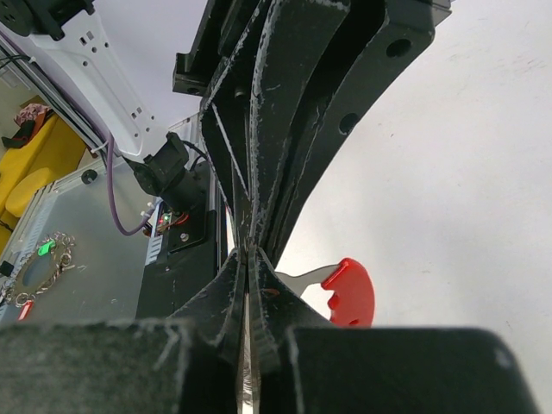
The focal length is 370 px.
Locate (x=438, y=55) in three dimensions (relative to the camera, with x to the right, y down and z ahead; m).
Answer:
(0.267, -0.249, 0.630)

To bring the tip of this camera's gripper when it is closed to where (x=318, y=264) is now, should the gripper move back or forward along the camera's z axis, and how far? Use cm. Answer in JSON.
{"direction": "forward", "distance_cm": 30.7}

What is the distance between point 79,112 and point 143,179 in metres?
0.405

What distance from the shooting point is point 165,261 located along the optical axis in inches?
22.63

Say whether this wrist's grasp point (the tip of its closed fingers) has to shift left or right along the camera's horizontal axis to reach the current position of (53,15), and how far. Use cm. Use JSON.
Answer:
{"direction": "left", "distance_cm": 22.1}

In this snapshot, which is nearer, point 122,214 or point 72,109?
point 122,214

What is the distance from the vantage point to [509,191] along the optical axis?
419 mm

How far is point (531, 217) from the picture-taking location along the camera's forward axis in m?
0.390

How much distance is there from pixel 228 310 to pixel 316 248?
1.302ft

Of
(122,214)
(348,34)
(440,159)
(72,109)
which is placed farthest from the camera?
(72,109)

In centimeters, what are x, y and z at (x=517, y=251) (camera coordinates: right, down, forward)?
(23.4, 4.3, 37.4)

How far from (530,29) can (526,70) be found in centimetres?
10.2

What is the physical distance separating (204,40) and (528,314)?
1.138 ft

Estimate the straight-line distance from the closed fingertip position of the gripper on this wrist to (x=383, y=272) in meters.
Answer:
0.301

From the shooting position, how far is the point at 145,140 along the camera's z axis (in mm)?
539

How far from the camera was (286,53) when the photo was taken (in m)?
0.123

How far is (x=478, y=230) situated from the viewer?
1.325ft

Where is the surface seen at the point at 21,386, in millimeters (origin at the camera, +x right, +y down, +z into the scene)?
(-21, 15, 28)

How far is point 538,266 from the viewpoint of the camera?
357mm

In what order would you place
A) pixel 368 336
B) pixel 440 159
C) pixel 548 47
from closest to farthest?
pixel 368 336 < pixel 440 159 < pixel 548 47

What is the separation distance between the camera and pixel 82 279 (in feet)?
2.101

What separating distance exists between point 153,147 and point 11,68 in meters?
0.430

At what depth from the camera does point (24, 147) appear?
8.995 ft

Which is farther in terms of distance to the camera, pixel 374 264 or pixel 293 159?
pixel 374 264

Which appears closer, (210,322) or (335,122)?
(210,322)

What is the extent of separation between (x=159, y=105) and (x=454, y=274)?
720 mm

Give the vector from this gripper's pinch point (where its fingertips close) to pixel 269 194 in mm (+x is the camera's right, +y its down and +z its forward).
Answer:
(8, -24, 9)
